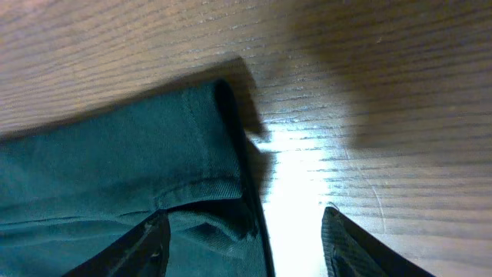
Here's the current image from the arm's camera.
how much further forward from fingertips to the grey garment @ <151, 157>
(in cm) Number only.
5.3
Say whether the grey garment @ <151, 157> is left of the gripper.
Yes.
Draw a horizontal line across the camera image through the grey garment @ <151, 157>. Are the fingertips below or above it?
Below.
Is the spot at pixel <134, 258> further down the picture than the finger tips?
Yes.
